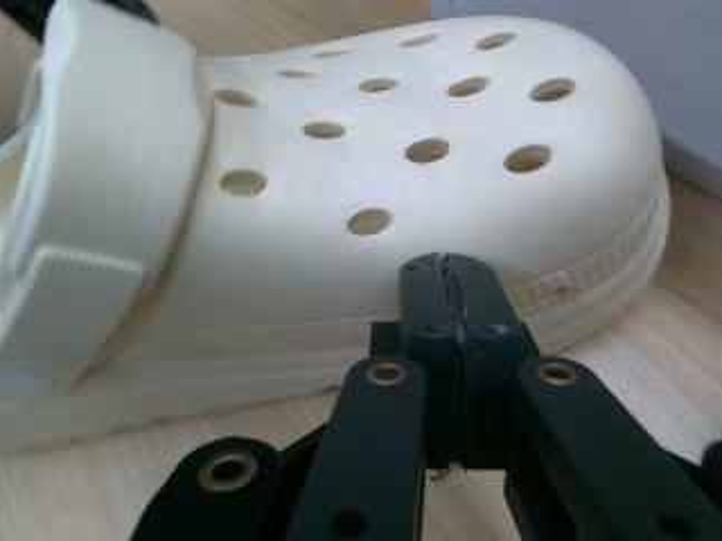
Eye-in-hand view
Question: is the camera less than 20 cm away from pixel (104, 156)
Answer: Yes.

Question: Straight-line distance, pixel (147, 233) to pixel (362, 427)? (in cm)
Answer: 7.9 cm.

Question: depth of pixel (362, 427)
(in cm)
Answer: 6.1 cm.

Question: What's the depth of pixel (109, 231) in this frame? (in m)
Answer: 0.114 m.

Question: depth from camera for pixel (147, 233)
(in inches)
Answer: 4.6 in.

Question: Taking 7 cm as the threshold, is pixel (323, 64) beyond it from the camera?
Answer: Yes.

